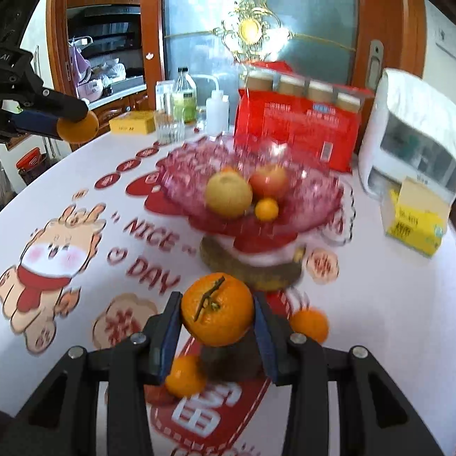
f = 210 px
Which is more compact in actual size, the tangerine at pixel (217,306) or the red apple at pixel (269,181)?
tangerine
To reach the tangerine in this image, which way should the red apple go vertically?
down
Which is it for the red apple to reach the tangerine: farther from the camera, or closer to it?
closer
